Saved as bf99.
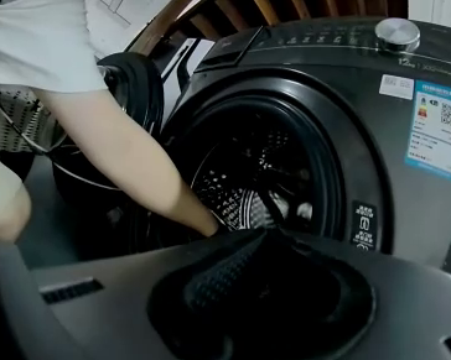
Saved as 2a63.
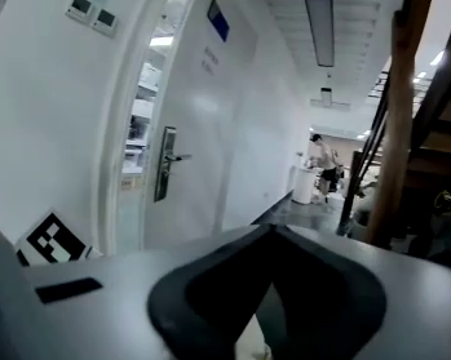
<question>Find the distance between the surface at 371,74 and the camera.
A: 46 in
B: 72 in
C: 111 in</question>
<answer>B: 72 in</answer>
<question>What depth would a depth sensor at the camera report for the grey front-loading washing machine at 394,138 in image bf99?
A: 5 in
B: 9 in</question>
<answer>A: 5 in</answer>
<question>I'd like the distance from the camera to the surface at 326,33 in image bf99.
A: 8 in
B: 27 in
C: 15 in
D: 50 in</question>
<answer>A: 8 in</answer>
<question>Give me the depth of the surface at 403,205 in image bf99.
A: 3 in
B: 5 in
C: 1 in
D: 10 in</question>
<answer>B: 5 in</answer>
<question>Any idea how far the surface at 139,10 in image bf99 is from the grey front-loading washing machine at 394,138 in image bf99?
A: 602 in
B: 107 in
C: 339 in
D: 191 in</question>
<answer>D: 191 in</answer>
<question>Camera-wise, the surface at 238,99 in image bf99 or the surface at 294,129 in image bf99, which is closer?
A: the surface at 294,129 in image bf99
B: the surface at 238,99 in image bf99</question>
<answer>A: the surface at 294,129 in image bf99</answer>
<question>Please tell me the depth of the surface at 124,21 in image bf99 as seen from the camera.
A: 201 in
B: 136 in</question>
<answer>B: 136 in</answer>
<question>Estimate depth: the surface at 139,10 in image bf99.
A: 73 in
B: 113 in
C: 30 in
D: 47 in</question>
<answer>B: 113 in</answer>
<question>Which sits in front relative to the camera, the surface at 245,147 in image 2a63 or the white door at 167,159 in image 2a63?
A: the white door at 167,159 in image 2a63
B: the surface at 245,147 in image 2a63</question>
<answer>A: the white door at 167,159 in image 2a63</answer>
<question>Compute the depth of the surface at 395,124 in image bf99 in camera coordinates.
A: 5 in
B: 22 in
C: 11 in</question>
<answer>A: 5 in</answer>
